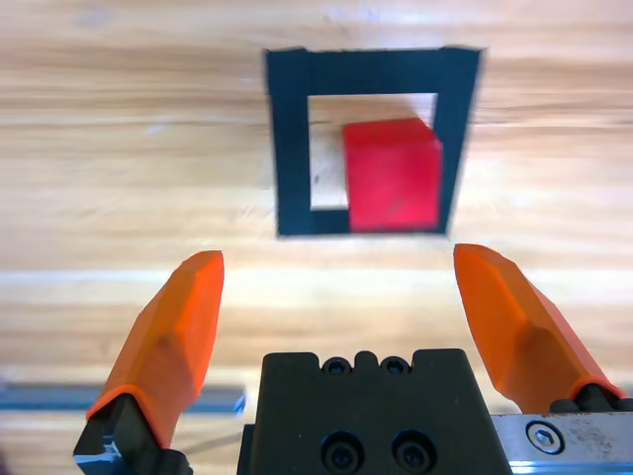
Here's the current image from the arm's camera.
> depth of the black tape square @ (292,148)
It's roughly 0.206 meters from the lens.
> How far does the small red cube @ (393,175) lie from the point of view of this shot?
About 0.167 meters.
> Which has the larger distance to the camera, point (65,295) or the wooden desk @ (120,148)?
The farther one is point (65,295).
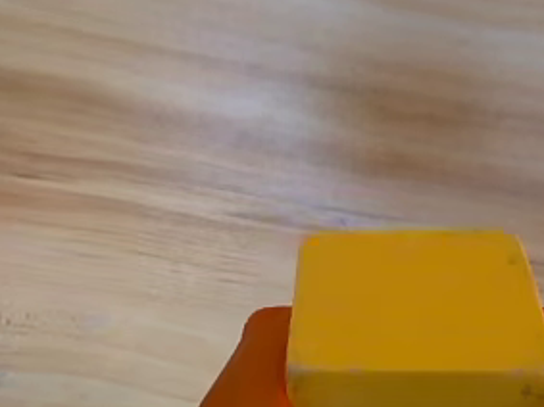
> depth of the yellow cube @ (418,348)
It's roughly 0.117 meters from the lens.
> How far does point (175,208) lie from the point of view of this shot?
About 0.227 meters.
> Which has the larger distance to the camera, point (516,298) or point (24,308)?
The farther one is point (24,308).
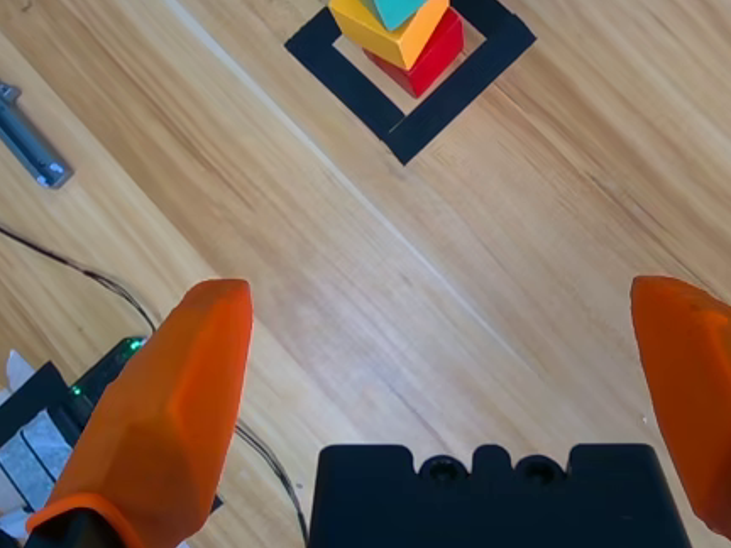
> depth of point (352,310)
It's roughly 0.370 meters from the lens.
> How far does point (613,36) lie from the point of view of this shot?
About 0.350 meters.
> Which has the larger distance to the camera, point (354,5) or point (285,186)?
The farther one is point (285,186).
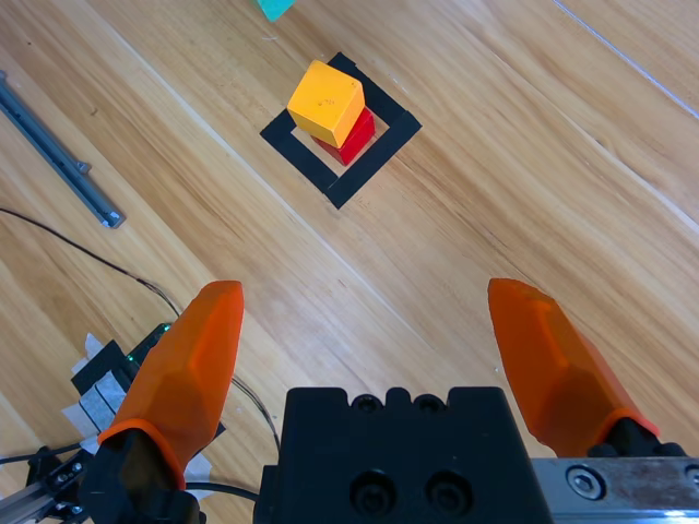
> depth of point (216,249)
It's roughly 0.382 meters from the lens.
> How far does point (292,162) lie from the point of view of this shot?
About 0.379 meters.
